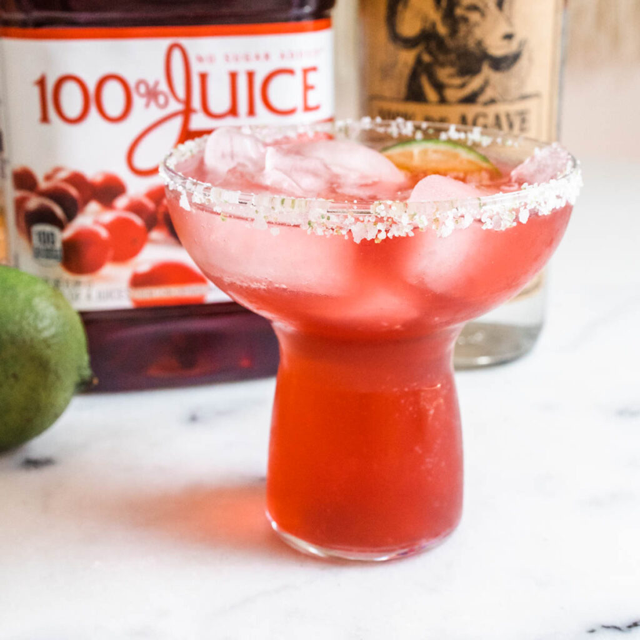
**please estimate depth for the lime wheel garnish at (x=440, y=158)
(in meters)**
About 0.453 meters

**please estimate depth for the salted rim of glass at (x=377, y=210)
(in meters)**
About 0.385 meters

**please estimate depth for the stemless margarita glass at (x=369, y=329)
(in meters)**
About 0.414 meters

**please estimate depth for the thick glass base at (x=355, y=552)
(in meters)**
About 0.436 meters

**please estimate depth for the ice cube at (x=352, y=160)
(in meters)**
About 0.436 meters

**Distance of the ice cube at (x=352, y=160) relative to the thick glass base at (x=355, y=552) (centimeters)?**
About 11.0 centimeters

